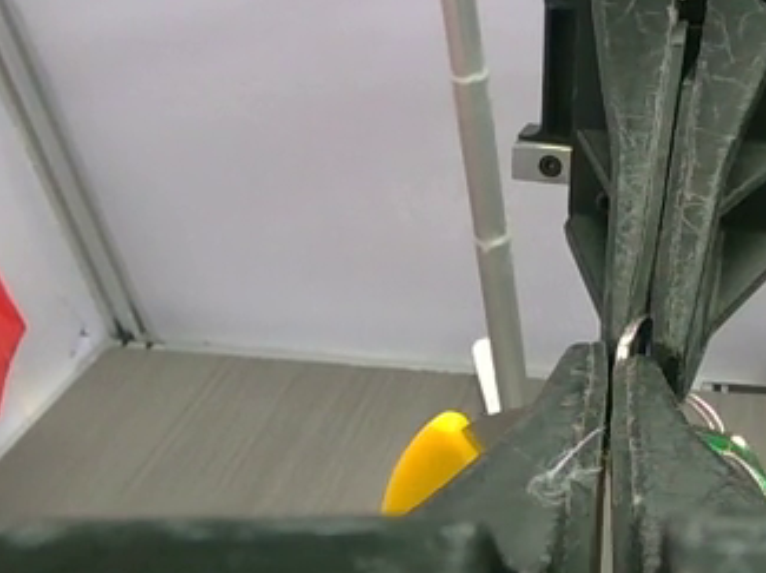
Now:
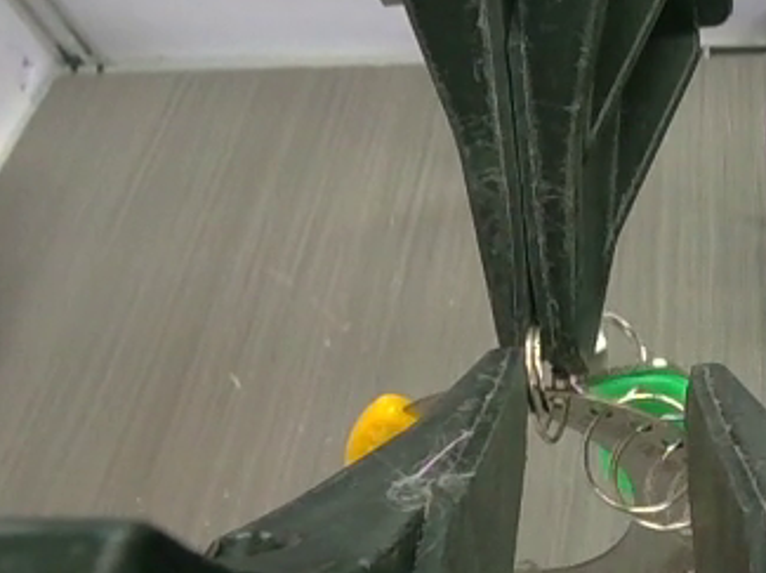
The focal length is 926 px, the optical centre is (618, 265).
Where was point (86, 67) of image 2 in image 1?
[135, 342]
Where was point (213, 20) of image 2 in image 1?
[265, 312]
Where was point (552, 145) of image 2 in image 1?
moved
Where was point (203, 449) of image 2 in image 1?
out of view
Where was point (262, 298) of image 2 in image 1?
out of view
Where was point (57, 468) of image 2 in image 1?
out of view
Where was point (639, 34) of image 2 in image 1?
moved
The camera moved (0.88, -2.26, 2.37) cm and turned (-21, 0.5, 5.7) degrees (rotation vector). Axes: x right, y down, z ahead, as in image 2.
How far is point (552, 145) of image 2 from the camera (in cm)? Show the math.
Same point in image 1: it moved, so can't triangulate
Depth by eye ≈ 14.5 cm
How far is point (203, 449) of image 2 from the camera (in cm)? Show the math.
Same point in image 1: out of view, so can't triangulate
Depth by eye ≈ 64.6 cm
